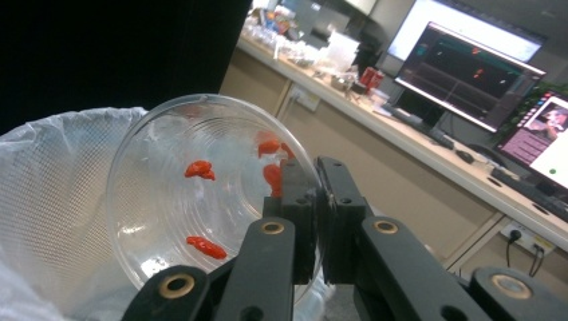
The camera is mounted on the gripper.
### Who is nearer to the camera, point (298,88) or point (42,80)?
point (42,80)

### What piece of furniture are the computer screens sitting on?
The computer screens are sitting on a long desk or counter.

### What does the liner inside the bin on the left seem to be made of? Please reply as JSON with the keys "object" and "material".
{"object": "bin liner", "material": "thin plastic"}

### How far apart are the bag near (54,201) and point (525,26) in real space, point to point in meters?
4.04

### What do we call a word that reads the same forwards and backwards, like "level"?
A word that reads the same in both directions is called a palindrome.

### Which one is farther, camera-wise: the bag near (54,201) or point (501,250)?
point (501,250)

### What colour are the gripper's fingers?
The gripper's fingers are black.

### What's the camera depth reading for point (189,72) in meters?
1.05

